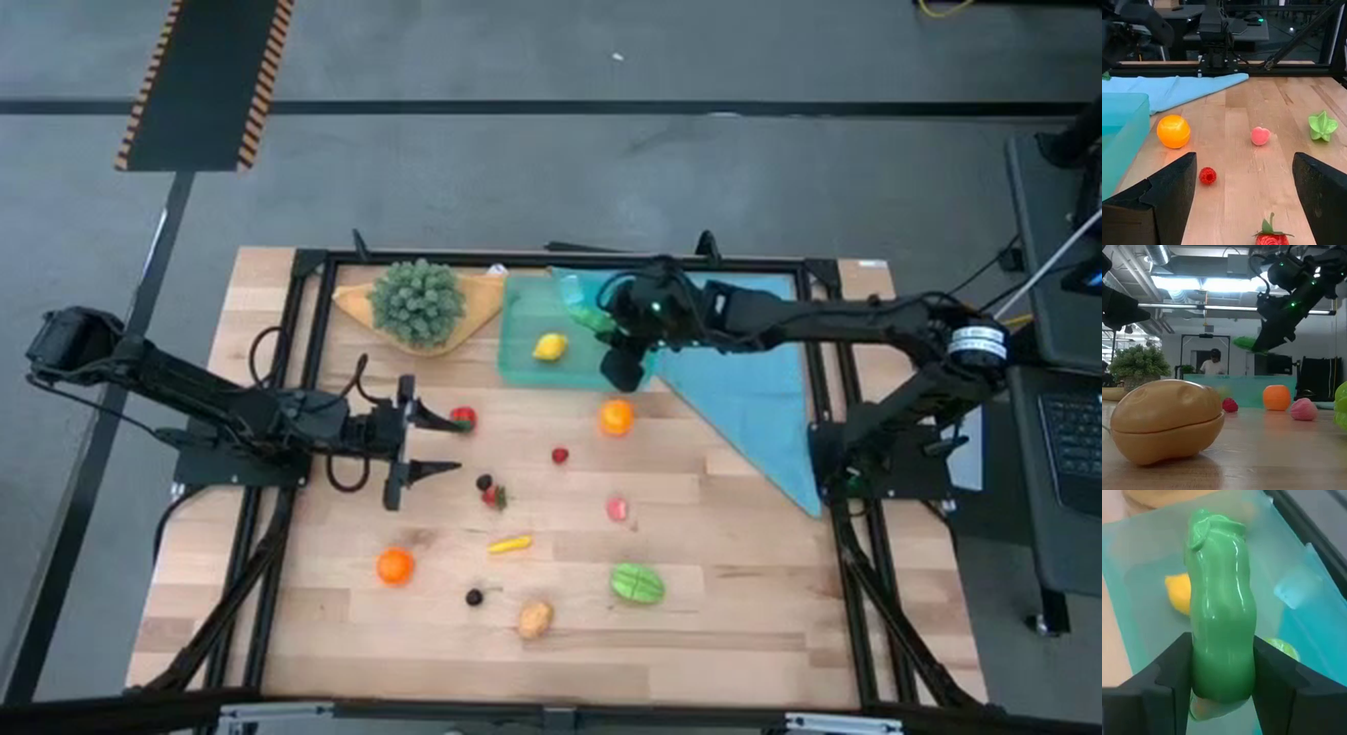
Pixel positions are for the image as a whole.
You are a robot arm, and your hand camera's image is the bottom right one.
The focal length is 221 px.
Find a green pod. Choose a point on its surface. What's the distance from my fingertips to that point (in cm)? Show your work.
Where the fingertips would meet: pixel (1218, 648), depth ~ 10.9 cm
Green pod: pixel (1219, 636), depth ~ 8.4 cm
Forward = object depth - fingertip depth = 8.4 - 10.9 = -2.5 cm
Right of the fingertips ~ -0.2 cm
Down from the fingertips ~ -0.9 cm
Straight-line distance = sqrt(forward**2 + right**2 + down**2) = sqrt((-2.5)**2 + (-0.2)**2 + (-0.9)**2) = 2.7 cm
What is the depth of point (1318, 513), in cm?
37.2
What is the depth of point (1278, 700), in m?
0.069
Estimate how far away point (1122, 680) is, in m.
0.224
